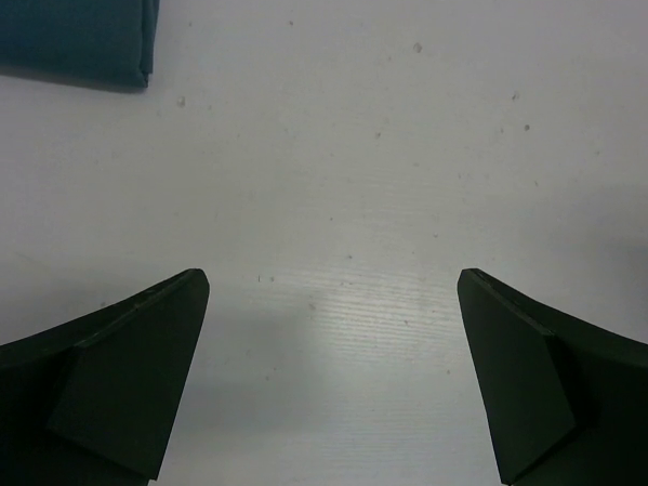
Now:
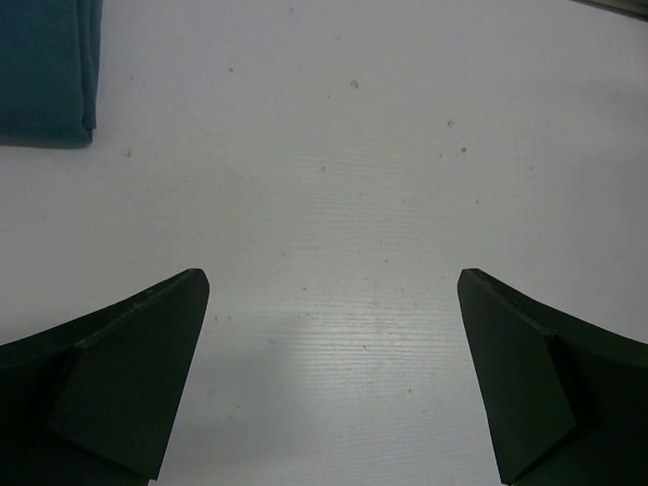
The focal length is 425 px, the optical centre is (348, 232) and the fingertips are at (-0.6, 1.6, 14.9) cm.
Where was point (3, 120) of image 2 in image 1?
[64, 58]
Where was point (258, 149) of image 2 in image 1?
[312, 109]
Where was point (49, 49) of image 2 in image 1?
out of view
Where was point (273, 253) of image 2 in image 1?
[320, 218]
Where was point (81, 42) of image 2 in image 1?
out of view
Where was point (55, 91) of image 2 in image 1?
[115, 30]
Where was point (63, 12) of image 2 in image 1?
out of view
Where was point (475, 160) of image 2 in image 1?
[538, 139]
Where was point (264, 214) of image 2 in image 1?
[314, 178]
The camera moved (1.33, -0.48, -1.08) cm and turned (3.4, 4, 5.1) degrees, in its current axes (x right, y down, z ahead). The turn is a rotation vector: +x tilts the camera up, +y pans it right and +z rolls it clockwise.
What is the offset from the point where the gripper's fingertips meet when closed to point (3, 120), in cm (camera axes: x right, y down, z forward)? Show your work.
Match in image 1: (64, 58)
Lens distortion: small
With the camera's turn undone = (64, 58) rotated by (-3.4, -4, -5.1) degrees = (12, 106)
Shift in y = 106 - 120 = -14 px
Pixels from centre = 106 - 232 = -126 px
Depth = (focal length * move down - pixels from centre * move ahead) / shift = (425 * (-0.48) - (-126) * (-1.08)) / (-14) = (-204 - 136.08) / (-14) = -340.08 / (-14) = 24.3 cm
Right of the camera ≈ -20.0 cm
Down from the camera ≈ -6.5 cm
From the fingertips = (right, down, depth) - fingertips = (-20.0, -6.5, 24.3) - (-0.6, 1.6, 14.9) = (-19.4, -8.1, 9.4) cm
Would closing now pinch that exact spot? no
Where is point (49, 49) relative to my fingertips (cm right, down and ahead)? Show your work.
Match in image 1: out of view, so can't triangulate
Depth ≈ 24.7 cm
Right of the camera ≈ -17.7 cm
Down from the camera ≈ -10.8 cm
From the fingertips = (right, down, depth) - fingertips = (-17.7, -10.8, 24.7) - (-0.6, 1.6, 14.9) = (-17.1, -12.4, 9.8) cm
Would closing now pinch that exact spot? no
